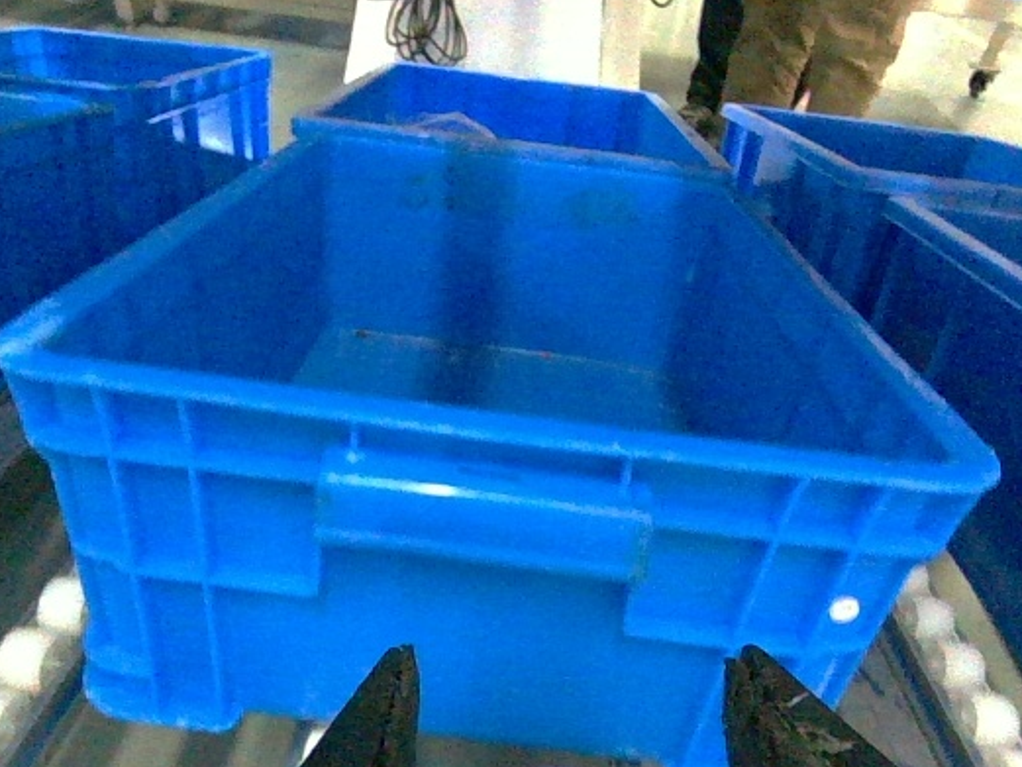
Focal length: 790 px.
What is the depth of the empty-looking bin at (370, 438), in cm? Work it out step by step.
Physical size ≈ 29.5 cm
Endpoints: (16, 397), (968, 509)
Size in pixels = sqrt((968 - 16)^2 + (509 - 397)^2) = 959 px
Depth = focal length * physical size / size in pixels = 790 * 29.5 / 959 = 24.3 cm
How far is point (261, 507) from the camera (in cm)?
25.2
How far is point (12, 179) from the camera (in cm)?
51.7
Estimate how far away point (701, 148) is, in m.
0.701
